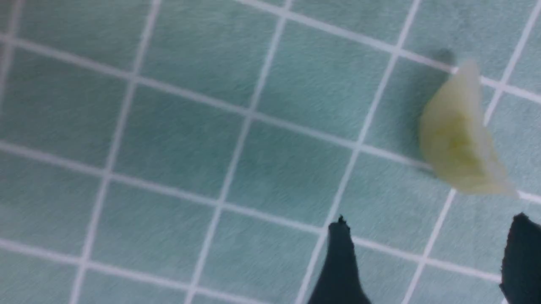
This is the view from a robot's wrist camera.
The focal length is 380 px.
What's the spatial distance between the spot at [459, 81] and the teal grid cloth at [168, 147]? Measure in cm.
~12.9 cm
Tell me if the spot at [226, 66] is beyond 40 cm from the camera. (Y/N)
N
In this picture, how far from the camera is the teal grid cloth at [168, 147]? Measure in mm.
~166 mm
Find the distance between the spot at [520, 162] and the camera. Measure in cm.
~17.5 cm
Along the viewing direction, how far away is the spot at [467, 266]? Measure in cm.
~18.4 cm
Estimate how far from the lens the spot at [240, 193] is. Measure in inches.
~6.8 in
